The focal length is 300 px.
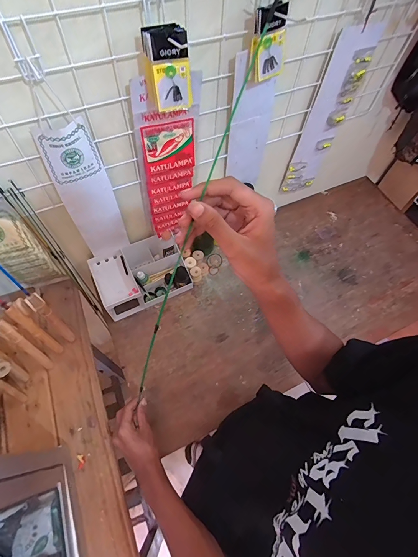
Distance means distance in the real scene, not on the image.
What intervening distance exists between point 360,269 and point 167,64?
2.458 feet

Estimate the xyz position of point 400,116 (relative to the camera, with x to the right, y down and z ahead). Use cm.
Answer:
(51.7, -43.6, 81.4)

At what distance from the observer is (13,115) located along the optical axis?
0.44 metres

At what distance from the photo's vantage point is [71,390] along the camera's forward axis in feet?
2.08

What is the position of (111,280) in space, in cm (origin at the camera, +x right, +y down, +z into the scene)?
(-24.2, 0.6, 75.2)

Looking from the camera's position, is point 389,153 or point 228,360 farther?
point 389,153

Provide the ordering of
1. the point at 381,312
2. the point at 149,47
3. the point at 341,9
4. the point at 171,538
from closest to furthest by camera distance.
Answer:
the point at 149,47 → the point at 171,538 → the point at 341,9 → the point at 381,312

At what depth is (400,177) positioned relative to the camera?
1004 mm

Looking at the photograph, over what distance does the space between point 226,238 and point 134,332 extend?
55.0cm

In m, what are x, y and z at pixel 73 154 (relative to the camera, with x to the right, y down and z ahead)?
(-0.215, -0.198, 0.481)

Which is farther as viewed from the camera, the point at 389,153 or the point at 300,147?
the point at 389,153

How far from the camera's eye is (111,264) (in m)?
0.77

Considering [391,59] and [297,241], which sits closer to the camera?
[391,59]

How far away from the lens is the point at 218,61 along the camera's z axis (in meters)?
0.51

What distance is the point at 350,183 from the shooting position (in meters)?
1.04

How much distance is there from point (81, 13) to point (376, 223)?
3.013ft

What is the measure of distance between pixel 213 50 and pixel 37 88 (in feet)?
0.92

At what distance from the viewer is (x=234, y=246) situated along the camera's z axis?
296 millimetres

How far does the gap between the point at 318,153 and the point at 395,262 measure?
1.336ft

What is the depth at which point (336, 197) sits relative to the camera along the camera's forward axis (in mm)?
1021

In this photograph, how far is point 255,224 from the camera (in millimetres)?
302

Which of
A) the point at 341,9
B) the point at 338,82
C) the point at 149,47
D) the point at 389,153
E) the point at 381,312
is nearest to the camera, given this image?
the point at 149,47

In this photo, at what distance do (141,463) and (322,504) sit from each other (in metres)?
0.36
